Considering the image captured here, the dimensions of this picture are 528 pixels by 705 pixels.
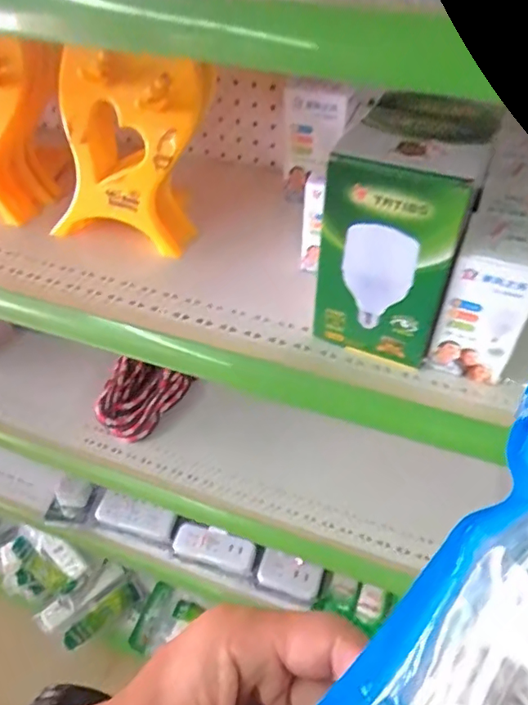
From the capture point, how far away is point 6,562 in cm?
139.3

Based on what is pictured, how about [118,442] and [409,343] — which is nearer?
[409,343]

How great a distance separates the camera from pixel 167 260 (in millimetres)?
593

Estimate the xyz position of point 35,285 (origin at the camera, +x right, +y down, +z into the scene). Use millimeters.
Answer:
(-244, -71, 578)

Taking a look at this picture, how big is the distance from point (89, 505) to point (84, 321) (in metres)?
0.643

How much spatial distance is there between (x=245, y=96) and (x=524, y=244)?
43.2cm

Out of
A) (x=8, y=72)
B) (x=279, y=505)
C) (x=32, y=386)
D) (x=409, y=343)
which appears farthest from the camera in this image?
(x=32, y=386)

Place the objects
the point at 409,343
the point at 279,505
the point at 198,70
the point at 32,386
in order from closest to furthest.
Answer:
the point at 409,343 → the point at 198,70 → the point at 279,505 → the point at 32,386

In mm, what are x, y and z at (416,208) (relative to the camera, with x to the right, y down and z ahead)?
(105, -99, 374)

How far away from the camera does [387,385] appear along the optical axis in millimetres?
489

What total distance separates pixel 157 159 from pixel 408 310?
0.991 ft

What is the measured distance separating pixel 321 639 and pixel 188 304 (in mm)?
397

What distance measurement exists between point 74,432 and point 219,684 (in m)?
0.842

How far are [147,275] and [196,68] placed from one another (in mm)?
216

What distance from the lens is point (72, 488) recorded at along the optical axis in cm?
107.1

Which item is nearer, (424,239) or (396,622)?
(396,622)

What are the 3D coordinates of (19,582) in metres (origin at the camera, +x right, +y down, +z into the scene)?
(-0.610, 0.573, 1.347)

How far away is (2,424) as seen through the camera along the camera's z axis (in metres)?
0.830

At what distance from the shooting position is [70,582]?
132.4 cm

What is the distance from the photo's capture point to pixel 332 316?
0.475 meters

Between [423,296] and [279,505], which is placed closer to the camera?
[423,296]

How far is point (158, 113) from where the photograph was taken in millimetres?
533

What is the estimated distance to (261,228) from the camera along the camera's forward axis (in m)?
0.691
